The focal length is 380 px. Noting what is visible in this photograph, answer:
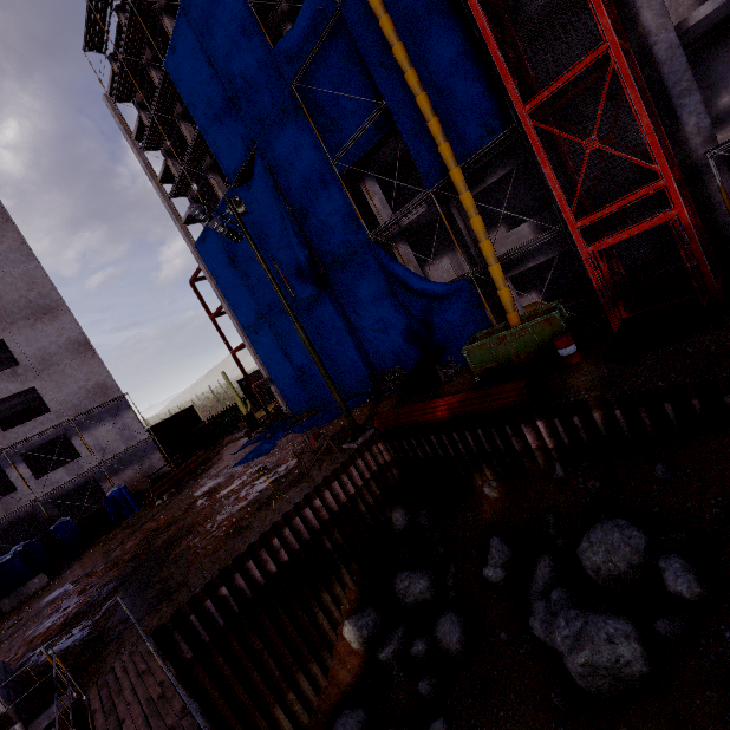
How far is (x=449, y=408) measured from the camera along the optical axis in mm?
12994

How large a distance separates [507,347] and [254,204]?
17.7 m

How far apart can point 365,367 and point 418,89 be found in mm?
14195

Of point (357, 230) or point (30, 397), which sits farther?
point (30, 397)

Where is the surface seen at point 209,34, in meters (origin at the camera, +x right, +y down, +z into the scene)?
(-8.22, -17.48, 20.17)

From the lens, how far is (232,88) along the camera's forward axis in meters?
20.7

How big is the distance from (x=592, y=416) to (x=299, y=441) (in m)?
16.1

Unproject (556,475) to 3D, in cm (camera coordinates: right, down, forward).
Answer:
(550, 317, 1085)

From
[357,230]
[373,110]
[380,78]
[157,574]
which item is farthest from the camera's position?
[357,230]

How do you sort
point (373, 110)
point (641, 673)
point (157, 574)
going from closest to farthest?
point (641, 673) → point (157, 574) → point (373, 110)

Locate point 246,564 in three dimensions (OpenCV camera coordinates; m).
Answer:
(-3.70, 6.23, 11.69)

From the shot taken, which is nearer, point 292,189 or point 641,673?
point 641,673

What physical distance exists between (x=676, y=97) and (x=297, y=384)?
82.2 feet

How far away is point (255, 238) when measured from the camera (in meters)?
25.0

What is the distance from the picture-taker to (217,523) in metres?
15.5

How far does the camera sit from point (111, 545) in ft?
71.1

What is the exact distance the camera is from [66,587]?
18124 mm

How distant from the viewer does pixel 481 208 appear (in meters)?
21.1

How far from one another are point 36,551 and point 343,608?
2199 centimetres

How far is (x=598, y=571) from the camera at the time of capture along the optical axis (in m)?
8.11

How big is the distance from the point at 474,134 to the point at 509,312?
6.80 metres

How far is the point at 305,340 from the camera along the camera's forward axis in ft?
52.7

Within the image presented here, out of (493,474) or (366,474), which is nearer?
(493,474)
